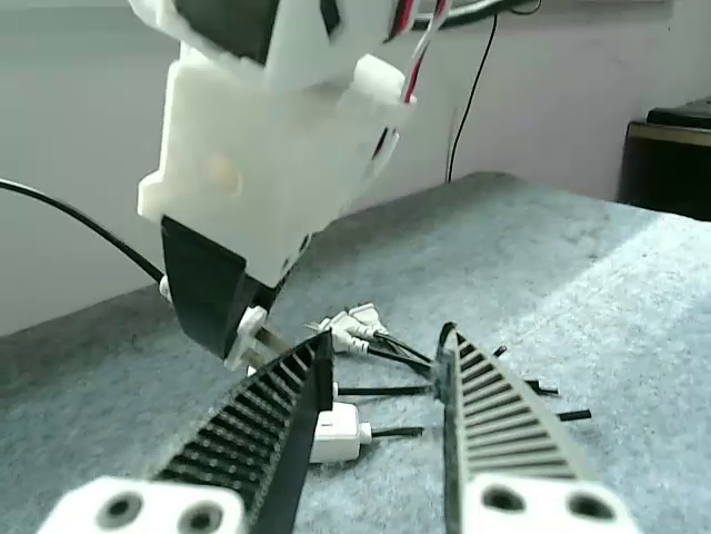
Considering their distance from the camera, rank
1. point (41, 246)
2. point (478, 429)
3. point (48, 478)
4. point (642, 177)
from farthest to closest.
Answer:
point (642, 177)
point (41, 246)
point (48, 478)
point (478, 429)

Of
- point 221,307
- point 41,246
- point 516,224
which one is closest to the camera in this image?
point 221,307

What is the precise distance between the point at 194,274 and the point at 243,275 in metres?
0.01

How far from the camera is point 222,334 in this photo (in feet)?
0.48

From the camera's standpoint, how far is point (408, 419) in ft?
1.00

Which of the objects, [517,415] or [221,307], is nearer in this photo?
[517,415]

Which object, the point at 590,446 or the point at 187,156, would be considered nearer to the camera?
the point at 187,156

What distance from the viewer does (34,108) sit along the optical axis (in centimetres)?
38.7

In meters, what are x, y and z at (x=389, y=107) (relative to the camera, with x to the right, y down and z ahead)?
(0.008, -0.037, 0.117)

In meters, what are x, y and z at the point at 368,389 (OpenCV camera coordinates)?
(0.008, 0.079, 0.323)

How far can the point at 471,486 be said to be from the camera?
0.252 ft

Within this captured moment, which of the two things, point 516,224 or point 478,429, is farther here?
point 516,224

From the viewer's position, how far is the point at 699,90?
1217 millimetres

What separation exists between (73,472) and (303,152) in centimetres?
26.7

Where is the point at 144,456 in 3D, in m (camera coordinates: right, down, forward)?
(-0.122, 0.110, 0.291)

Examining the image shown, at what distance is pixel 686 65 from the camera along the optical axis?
1.13 metres

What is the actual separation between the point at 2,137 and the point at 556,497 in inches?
17.53

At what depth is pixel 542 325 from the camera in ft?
1.27

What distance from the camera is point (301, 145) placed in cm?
11.0

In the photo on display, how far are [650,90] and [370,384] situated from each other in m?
1.04

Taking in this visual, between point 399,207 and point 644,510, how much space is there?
1.472 feet

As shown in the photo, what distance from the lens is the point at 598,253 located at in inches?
19.43

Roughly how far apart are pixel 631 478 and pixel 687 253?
12.17 inches
